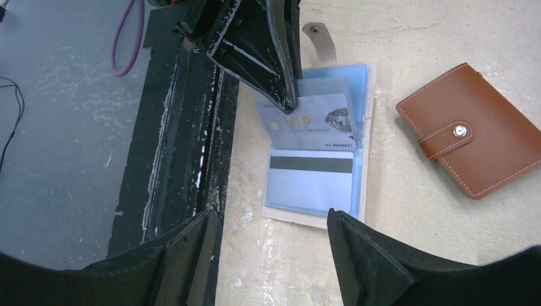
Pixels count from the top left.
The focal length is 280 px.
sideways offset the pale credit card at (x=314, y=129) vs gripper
3.7 cm right to line up with the pale credit card at (x=314, y=129).
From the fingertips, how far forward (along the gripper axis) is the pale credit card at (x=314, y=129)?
Something like 10.4 cm.
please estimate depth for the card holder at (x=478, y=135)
Somewhere near 22.6 cm.
